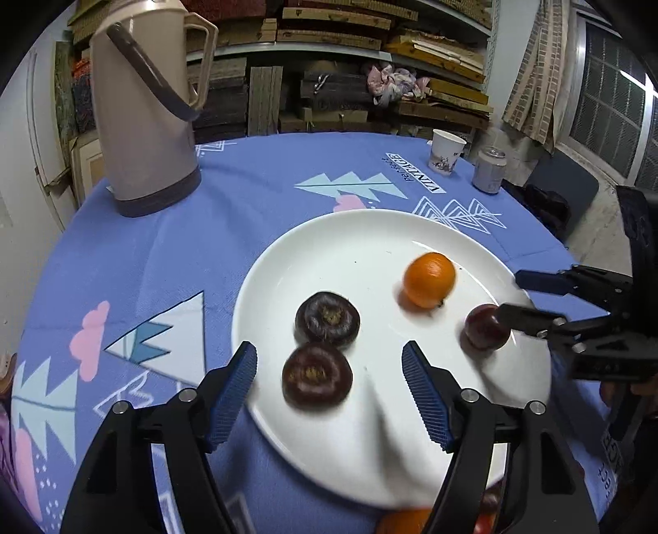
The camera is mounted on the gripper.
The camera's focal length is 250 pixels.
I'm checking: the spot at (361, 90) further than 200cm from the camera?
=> no
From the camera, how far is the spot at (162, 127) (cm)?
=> 22.9
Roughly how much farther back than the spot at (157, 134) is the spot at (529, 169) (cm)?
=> 86.2
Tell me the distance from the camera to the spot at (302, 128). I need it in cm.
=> 116.2
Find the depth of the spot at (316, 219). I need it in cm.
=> 23.1
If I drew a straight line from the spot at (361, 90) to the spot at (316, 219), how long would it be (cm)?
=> 127.6
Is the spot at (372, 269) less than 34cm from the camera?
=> yes
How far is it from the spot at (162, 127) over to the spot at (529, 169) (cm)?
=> 175.5
